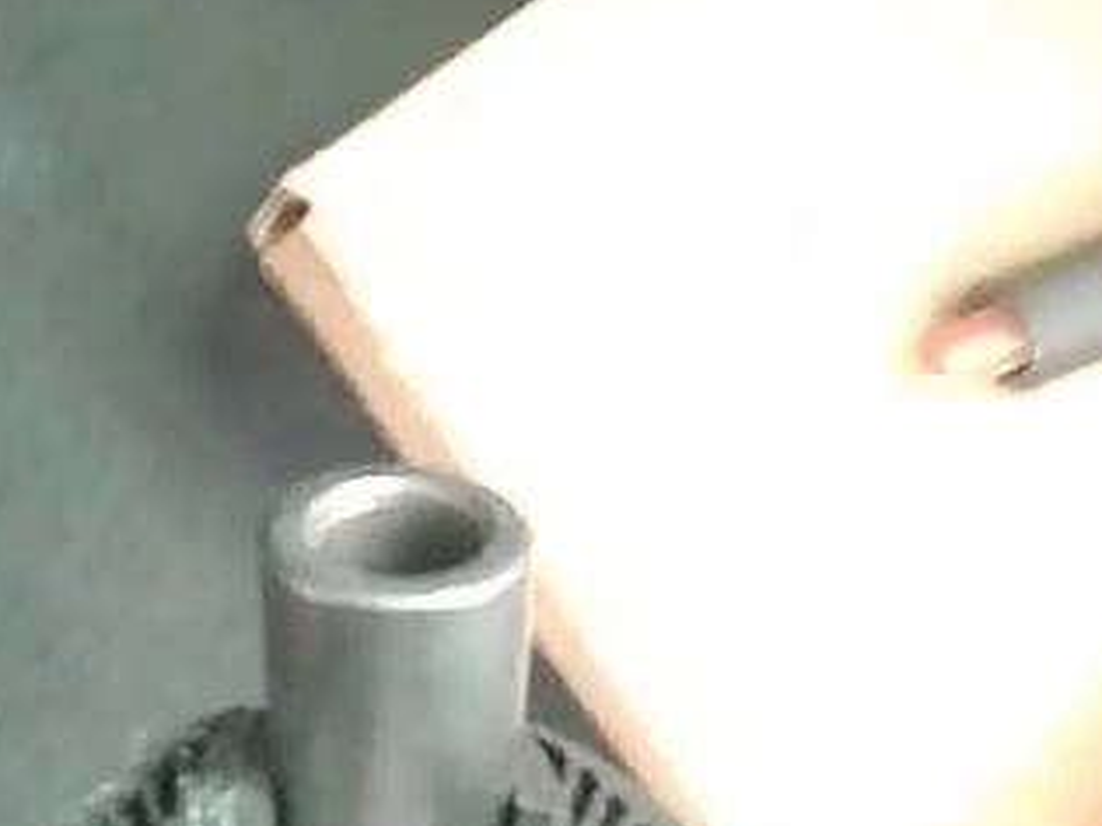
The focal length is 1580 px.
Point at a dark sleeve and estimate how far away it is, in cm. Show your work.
Position in the image: (397, 701)
Edges: (271, 729), (523, 729)
Size in the image = 523 - 271 = 252 px
Physical size: about 1.9 cm
Depth = focal length * physical size / size in the image = 1580 * 1.9 / 252 = 11.9 cm
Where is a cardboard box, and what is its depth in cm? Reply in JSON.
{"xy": [708, 404], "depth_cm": 22.2}
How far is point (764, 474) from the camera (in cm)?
22.5
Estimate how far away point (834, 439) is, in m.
0.227
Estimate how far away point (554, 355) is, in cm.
21.6
